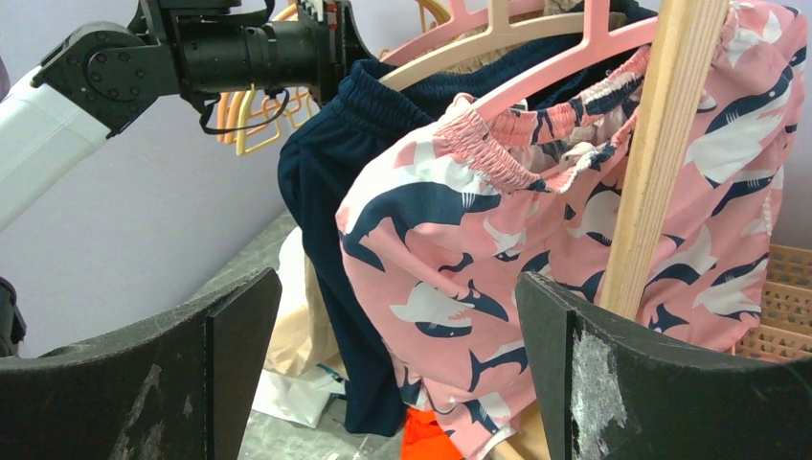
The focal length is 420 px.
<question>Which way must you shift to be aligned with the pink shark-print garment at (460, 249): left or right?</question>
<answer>Right</answer>
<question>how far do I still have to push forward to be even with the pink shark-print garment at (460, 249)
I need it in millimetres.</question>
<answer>99 mm</answer>
